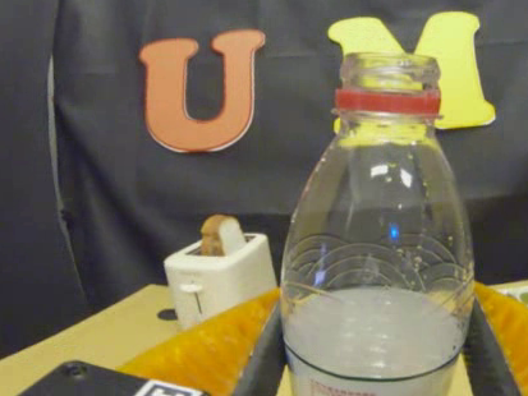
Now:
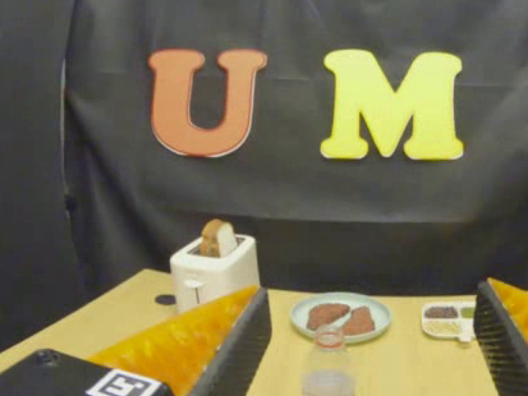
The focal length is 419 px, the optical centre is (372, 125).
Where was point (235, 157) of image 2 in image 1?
[240, 148]
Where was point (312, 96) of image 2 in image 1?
[319, 71]
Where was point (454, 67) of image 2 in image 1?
[471, 25]
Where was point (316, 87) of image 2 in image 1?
[322, 61]
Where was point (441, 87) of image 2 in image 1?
[460, 47]
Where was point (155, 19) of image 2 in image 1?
[143, 13]
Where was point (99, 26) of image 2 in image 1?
[85, 24]
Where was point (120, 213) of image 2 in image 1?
[120, 225]
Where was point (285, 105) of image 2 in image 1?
[290, 84]
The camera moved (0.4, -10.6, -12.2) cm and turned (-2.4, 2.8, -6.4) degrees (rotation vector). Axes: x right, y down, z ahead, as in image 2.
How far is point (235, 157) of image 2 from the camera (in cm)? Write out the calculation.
In image 1: (240, 148)
Lens distortion: too large to triangulate
Depth ≈ 97.6 cm
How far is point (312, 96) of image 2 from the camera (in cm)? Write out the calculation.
In image 1: (319, 71)
Lens distortion: too large to triangulate
Depth ≈ 100.2 cm
